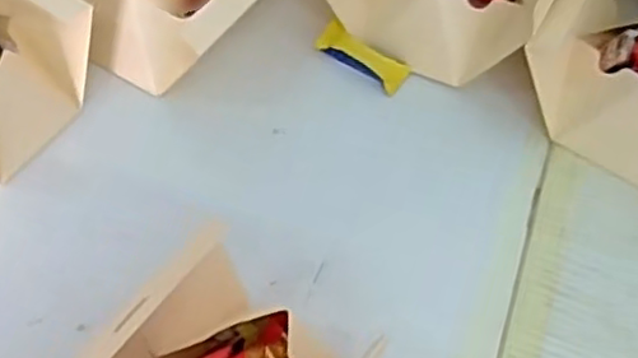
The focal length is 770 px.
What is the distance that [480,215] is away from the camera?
479 millimetres

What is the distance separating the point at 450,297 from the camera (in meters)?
0.449

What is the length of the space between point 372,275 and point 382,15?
0.612 ft

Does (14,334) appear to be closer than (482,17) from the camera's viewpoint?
Yes

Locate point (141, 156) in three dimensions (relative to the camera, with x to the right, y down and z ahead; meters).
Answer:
(-0.113, -0.015, 0.493)

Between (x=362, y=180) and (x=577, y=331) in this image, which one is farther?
(x=362, y=180)

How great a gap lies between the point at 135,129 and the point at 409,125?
18.0 centimetres

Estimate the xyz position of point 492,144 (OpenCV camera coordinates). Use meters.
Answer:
(0.113, -0.022, 0.508)

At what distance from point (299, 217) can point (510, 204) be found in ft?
0.431

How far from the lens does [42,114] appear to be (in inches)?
18.77

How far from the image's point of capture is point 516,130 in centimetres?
51.4

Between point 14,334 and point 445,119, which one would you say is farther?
point 445,119

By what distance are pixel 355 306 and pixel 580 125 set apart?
19.1 centimetres

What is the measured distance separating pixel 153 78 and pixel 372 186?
0.520ft

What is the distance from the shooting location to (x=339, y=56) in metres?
0.535

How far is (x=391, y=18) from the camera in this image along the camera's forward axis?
53.1 centimetres

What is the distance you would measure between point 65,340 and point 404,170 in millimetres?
230

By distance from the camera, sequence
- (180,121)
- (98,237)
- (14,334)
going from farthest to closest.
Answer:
(180,121)
(98,237)
(14,334)

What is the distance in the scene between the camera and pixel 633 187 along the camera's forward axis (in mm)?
494

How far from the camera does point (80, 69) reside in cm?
48.0

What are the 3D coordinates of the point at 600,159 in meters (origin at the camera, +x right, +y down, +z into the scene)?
(0.181, -0.012, 0.499)

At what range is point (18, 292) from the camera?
42.8 cm

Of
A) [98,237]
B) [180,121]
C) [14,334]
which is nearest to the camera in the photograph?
[14,334]
